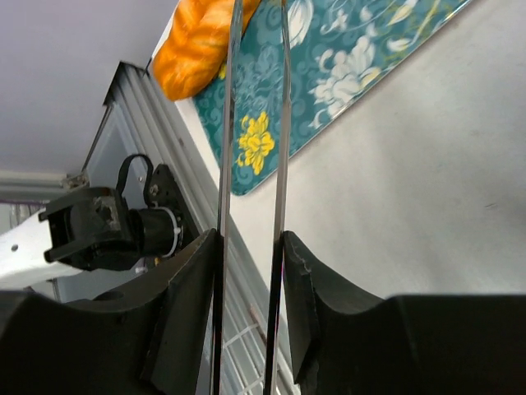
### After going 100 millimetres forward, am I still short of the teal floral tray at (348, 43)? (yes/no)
yes

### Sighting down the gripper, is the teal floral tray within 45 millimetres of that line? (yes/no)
no

